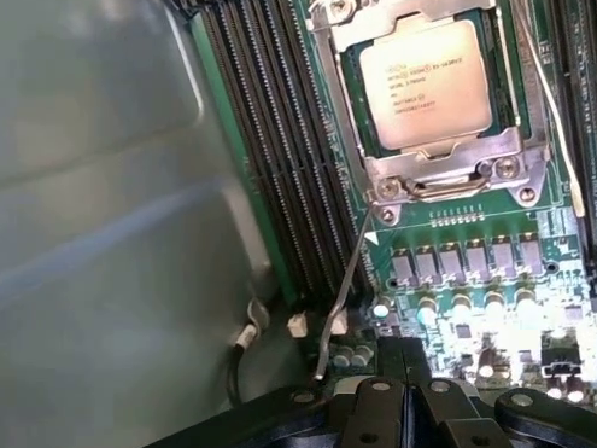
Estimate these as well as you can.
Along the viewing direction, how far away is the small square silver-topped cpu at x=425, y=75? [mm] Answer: 168 mm.
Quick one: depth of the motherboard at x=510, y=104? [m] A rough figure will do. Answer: Depth: 0.17 m.
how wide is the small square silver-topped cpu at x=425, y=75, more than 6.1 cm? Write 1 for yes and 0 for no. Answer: 0
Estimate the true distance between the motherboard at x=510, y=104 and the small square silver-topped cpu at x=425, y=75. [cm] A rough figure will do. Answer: Somewhere around 3 cm.
